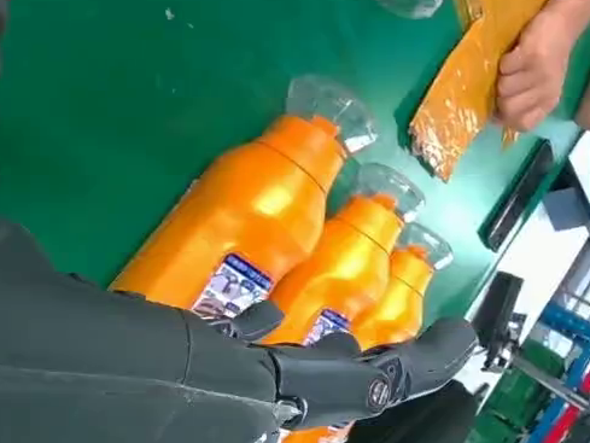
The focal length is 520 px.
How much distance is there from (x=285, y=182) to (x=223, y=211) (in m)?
0.038

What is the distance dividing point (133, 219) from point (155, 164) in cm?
3.3

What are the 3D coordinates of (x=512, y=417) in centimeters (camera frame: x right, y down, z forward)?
(107.0, 96.6, 247.4)

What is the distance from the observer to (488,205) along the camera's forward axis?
2.194 feet

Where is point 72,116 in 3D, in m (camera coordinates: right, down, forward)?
(-0.101, -0.048, 0.248)

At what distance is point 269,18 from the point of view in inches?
11.81

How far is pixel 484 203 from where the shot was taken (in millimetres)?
656

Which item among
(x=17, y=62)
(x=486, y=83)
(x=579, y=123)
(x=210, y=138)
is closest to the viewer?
(x=17, y=62)

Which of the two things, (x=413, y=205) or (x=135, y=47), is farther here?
(x=413, y=205)

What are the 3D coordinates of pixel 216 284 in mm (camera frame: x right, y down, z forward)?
(-41, 33, 281)

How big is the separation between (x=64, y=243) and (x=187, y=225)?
6.0 centimetres

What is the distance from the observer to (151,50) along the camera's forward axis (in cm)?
26.0

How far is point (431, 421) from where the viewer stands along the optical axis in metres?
0.633

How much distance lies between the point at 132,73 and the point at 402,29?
217mm

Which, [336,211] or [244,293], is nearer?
[244,293]

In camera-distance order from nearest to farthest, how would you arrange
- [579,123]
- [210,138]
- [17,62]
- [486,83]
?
[17,62] → [210,138] → [486,83] → [579,123]

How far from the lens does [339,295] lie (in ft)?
1.244

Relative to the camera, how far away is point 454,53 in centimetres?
44.2

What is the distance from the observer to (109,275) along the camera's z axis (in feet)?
0.990

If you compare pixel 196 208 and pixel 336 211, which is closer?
pixel 196 208

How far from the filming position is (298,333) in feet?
1.215

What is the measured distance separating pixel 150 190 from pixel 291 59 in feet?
0.384

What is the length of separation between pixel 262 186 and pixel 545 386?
254.4 cm
